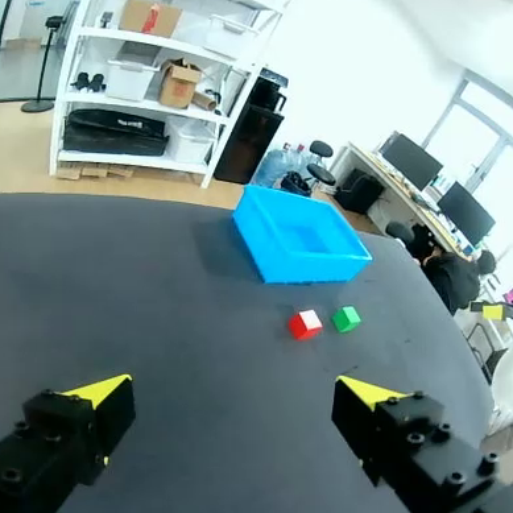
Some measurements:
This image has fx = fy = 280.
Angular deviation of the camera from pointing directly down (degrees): 55°
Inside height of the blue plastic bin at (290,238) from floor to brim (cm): 6.6 cm
